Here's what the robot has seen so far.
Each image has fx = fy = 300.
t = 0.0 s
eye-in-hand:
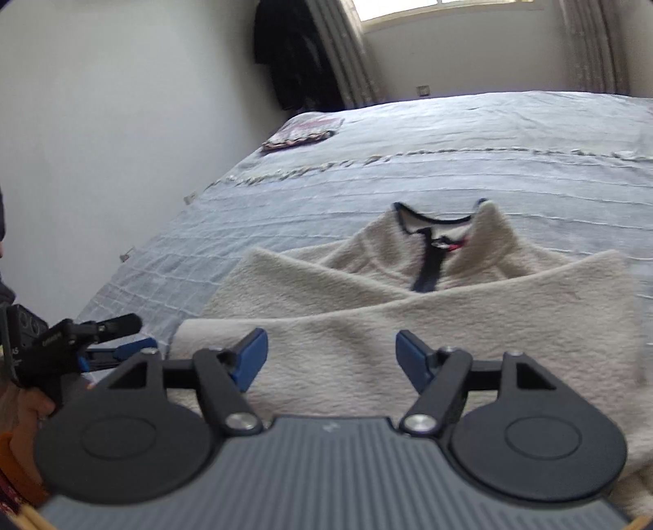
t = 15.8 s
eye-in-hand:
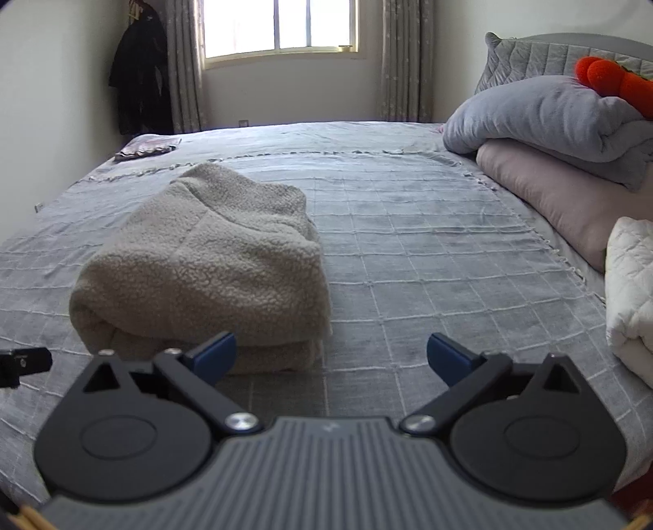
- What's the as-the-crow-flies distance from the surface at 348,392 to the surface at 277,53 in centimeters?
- Around 263.0 centimetres.
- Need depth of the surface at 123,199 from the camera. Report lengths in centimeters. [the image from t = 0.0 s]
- It's about 123.1 centimetres away.
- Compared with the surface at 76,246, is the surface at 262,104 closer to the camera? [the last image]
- nope
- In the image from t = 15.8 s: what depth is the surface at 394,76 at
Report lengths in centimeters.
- Around 207.4 centimetres.
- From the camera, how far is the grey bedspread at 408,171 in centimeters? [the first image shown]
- The grey bedspread at 408,171 sits about 60.2 centimetres away.
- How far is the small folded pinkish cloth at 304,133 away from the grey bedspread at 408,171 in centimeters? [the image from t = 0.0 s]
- Roughly 64.5 centimetres in a straight line.
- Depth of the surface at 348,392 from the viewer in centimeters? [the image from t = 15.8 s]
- About 26.8 centimetres from the camera.
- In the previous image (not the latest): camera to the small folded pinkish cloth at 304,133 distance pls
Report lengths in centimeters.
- Around 109.9 centimetres.
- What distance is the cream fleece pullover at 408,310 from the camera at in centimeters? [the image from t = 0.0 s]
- The depth is 27.4 centimetres.
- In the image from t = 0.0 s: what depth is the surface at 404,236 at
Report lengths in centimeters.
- Somewhere near 39.1 centimetres.
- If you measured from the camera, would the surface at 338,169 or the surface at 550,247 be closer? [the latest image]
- Looks like the surface at 550,247.
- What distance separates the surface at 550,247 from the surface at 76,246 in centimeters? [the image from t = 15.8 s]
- roughly 97.7 centimetres
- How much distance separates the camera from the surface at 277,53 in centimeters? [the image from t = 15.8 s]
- Close to 205.5 centimetres.
